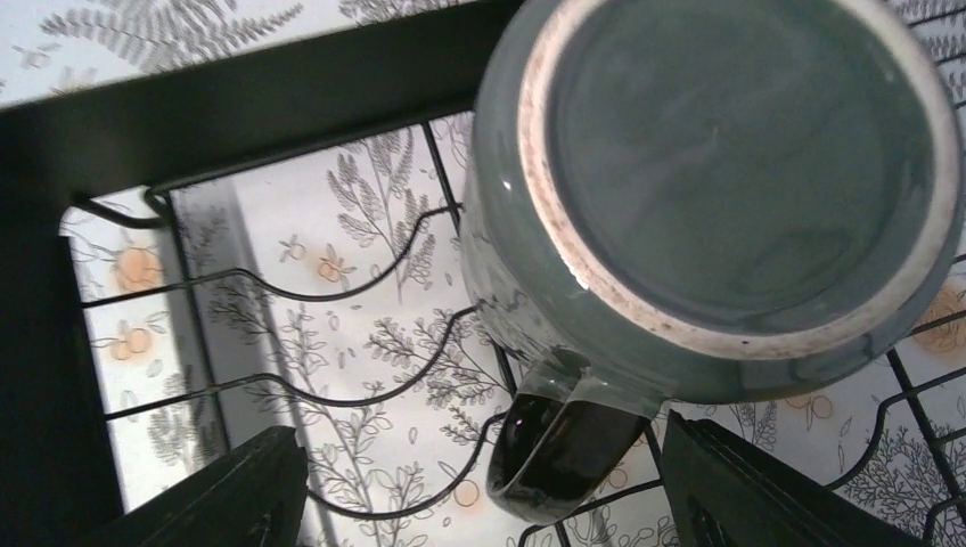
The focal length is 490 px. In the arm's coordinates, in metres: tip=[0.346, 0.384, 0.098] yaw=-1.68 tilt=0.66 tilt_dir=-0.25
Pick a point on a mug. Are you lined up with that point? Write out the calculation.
Mug: pixel (712, 219)
Spot straight below the gripper: (473, 419)
Error right in the image ≈ 0.032 m
Error up in the image ≈ 0.038 m
Image right, in the arm's axes = (cos(yaw), sin(yaw)) = (cos(-1.68), sin(-1.68)) = (-0.109, -0.994)
Image up, in the arm's axes = (-sin(yaw), cos(yaw)) = (0.994, -0.109)
Move = error right × image right + error up × image up = 0.032 × (-0.109, -0.994) + 0.038 × (0.994, -0.109) = (0.034, -0.036) m
Target = tip + move = (0.346, 0.384) + (0.034, -0.036) = (0.380, 0.348) m
Length of the move = √(0.034² + (-0.036)²) = 0.050 m
Lined up (within 0.02 m)? 0.050 ≥ 0.02, so no
